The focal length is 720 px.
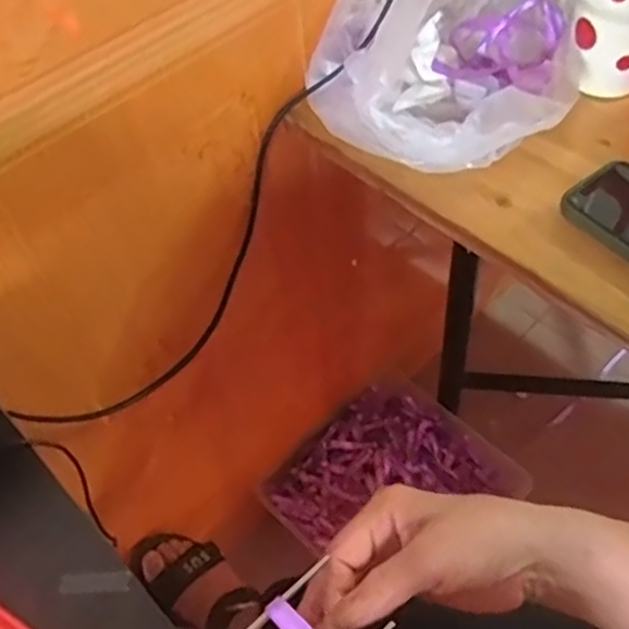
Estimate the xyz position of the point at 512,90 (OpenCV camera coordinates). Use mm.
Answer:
(152, -171, 547)

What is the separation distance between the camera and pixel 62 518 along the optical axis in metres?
0.409

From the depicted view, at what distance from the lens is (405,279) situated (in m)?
1.151

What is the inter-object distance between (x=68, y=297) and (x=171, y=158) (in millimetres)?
142

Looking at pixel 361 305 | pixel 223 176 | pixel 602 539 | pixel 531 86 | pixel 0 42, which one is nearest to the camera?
pixel 602 539

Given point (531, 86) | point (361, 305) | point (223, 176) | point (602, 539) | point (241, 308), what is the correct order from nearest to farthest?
point (602, 539) → point (531, 86) → point (223, 176) → point (241, 308) → point (361, 305)

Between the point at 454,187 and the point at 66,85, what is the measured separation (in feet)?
0.962

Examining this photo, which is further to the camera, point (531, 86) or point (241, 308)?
point (241, 308)

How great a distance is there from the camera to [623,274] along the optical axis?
0.498 metres

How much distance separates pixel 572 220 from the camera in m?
0.526

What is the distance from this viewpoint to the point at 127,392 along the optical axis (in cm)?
70.9

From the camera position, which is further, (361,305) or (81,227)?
(361,305)

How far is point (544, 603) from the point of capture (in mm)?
377

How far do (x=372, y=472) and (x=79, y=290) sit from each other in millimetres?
578

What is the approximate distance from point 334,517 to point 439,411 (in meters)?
0.244

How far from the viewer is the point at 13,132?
0.484 m

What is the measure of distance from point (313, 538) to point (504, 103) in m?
0.690

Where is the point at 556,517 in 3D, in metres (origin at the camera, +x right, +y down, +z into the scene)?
(0.128, 0.108, 0.374)

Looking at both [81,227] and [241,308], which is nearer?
[81,227]

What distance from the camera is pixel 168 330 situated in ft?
2.313

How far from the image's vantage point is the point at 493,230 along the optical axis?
1.748ft

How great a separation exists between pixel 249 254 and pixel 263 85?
0.197m

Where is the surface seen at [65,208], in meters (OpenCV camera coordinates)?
(-0.185, -0.079, 0.547)
